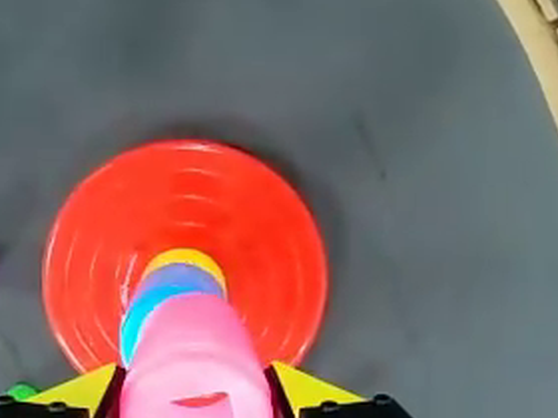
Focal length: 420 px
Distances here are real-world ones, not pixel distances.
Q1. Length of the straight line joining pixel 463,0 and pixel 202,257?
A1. approximately 10.7in

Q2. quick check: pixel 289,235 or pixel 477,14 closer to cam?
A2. pixel 289,235

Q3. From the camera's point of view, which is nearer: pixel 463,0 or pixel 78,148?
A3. pixel 78,148

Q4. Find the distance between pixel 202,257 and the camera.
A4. approximately 8.6in

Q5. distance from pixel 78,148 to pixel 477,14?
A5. approximately 12.1in

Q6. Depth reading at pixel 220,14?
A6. approximately 9.7in

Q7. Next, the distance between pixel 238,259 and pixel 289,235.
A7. approximately 1.2in

